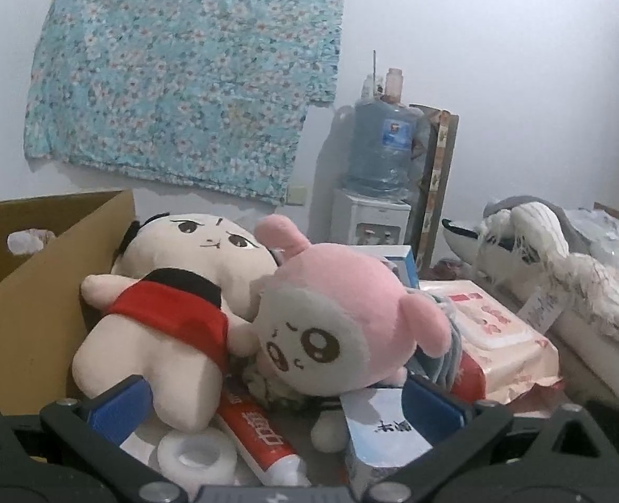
Operator: Is it the case that the surface at (168, 458) is closer to the camera than the surface at (163, 485)?
Robot: Nope
Operator: camera to the surface at (384, 399) distance pls
Robot: About 22 cm
Operator: Could you check which is nearer to the camera, the surface at (508, 111) or the surface at (34, 234)?
Robot: The surface at (34, 234)
Operator: I want to know how far the surface at (168, 458) is from the surface at (34, 234).
Robot: About 32 cm
Operator: How far is the surface at (429, 202) from where the picture was taken?
Robot: About 172 cm
Operator: What depth would a depth sensor at the camera report for the surface at (166, 185)?
Robot: About 165 cm
Operator: Any idea how far the surface at (429, 202) is from the surface at (166, 185)?
Robot: About 119 cm
Operator: What distance is there between the surface at (163, 485) and the surface at (384, 399)?
Robot: About 19 cm
